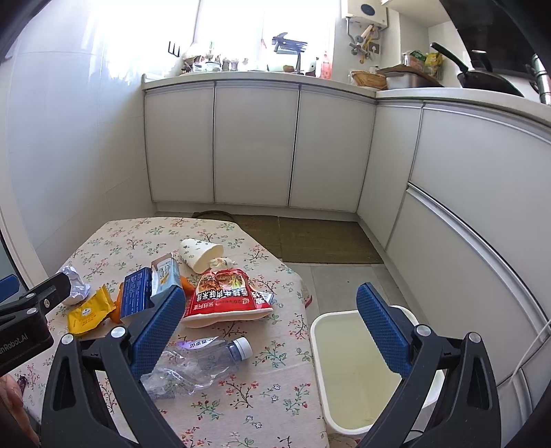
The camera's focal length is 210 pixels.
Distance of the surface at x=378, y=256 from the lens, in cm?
92.8 cm
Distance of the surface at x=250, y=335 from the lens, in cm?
30.3 cm
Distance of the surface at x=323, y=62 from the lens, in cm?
116.5 cm
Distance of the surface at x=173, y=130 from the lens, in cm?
90.9 cm
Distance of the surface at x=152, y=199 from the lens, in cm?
110.4 cm
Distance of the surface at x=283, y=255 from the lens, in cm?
91.5 cm
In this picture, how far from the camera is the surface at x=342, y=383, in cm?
36.0 cm
